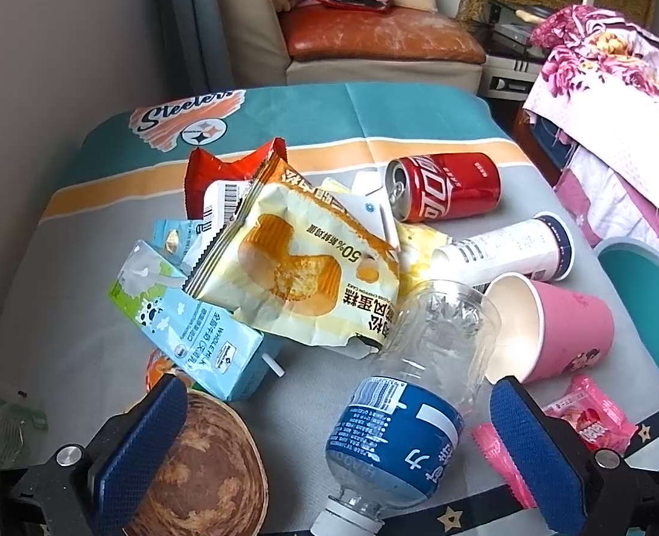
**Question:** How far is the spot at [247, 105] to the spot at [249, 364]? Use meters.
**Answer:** 0.387

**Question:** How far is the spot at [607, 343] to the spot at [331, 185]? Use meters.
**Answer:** 0.267

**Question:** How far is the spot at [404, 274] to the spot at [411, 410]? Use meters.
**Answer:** 0.134

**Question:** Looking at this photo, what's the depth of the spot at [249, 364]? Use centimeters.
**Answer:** 19.8

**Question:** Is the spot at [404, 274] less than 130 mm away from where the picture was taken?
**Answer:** no

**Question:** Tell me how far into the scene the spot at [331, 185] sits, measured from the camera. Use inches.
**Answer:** 13.3

